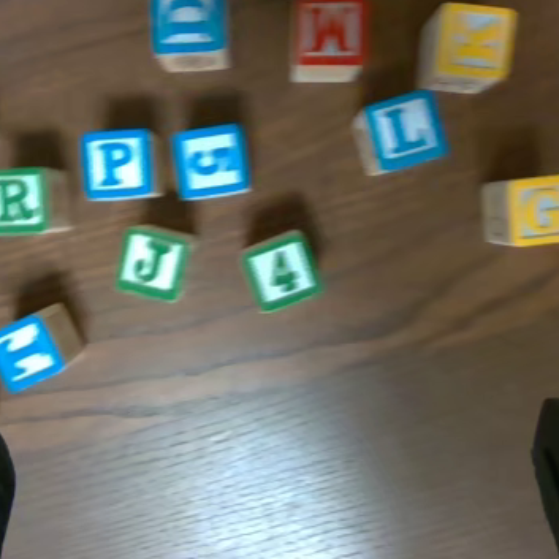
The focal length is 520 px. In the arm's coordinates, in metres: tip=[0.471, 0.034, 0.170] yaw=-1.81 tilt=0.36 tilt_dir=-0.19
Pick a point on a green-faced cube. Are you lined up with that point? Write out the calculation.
Green-faced cube: pixel (281, 268)
Going straight down, the gripper lands at: (263, 316)
Gap right in the picture ≈ 0.008 m
Gap up in the picture ≈ 0.027 m
Picture right, in the arm's axes = (cos(yaw), sin(yaw)) = (cos(-1.81), sin(-1.81)) = (-0.237, -0.972)
Picture up, in the arm's axes = (-sin(yaw), cos(yaw)) = (0.972, -0.237)
Move = gap right × picture right + gap up × picture up = 0.008 × (-0.237, -0.972) + 0.027 × (0.972, -0.237) = (0.024, -0.014) m
New position = tip + move = (0.471, 0.034) + (0.024, -0.014) = (0.495, 0.020) m
Distance to move = √(0.024² + (-0.014)²) = 0.028 m
Lined up (within 0.02 m)? 0.028 ≥ 0.02, so no
